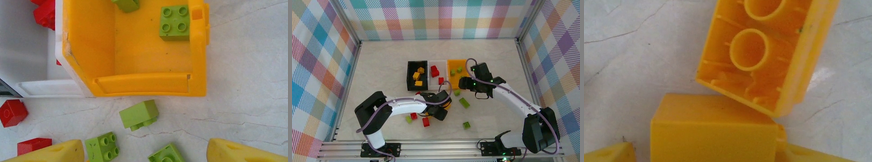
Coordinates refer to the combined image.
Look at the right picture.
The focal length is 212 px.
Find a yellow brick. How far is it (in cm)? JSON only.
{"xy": [713, 151], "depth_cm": 6.2}
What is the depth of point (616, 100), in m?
0.093
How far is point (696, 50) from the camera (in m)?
0.090
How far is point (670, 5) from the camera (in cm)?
8.7
